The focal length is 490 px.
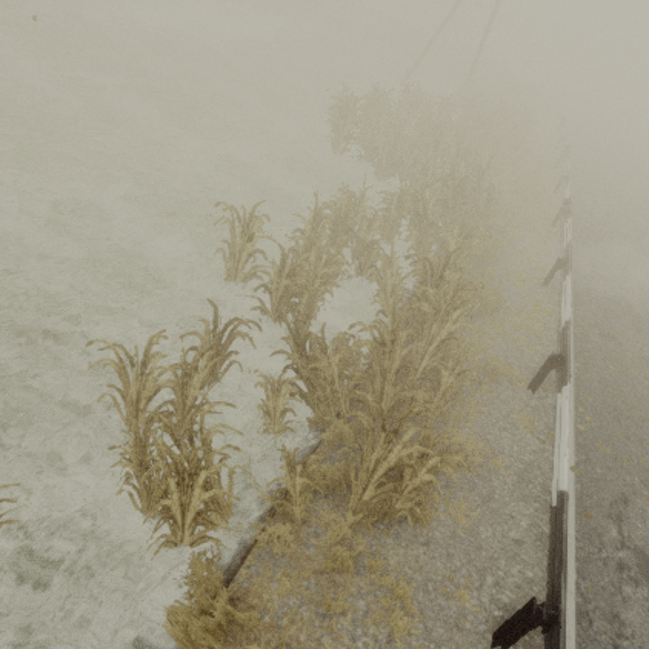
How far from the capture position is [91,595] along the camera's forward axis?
5218 mm

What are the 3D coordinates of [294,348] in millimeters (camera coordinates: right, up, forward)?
(-384, -351, 7050)

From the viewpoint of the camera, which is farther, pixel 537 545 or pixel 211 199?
pixel 211 199

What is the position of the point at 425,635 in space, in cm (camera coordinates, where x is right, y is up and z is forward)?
(109, -336, 501)

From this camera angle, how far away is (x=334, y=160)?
17.3 metres

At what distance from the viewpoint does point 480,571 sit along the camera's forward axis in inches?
226

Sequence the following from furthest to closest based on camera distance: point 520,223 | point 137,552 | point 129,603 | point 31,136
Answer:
point 520,223 → point 31,136 → point 137,552 → point 129,603

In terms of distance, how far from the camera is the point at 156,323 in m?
8.76

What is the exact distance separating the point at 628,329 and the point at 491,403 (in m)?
6.02

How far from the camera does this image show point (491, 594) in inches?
218

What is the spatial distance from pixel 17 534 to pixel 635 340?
1255cm

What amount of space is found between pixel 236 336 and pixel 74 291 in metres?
3.48

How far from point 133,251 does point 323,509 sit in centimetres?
669

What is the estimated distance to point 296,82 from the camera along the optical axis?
24041mm

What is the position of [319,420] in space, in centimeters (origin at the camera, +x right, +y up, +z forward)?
(-5, -144, 733)

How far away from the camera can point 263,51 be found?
26732mm

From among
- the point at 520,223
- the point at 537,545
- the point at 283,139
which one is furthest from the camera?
the point at 283,139

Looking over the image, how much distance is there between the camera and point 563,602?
4.58 m

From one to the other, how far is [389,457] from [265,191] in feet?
34.0

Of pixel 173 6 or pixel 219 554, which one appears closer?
pixel 219 554

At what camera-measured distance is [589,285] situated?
13432 mm

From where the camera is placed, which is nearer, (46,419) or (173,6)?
(46,419)
